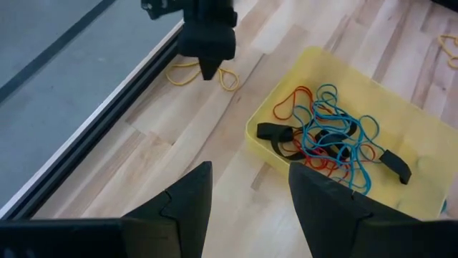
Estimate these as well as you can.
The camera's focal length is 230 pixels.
Compute the lateral displacement of the yellow tray @ 416,135 from the center of the fingertips.
A) 29.6 cm left
B) 29.6 cm right
Answer: B)
How far does the hand need to go straight ahead to be even with the yellow tray @ 416,135?
A) 25.9 cm
B) 6.9 cm
C) 13.4 cm
Answer: A)
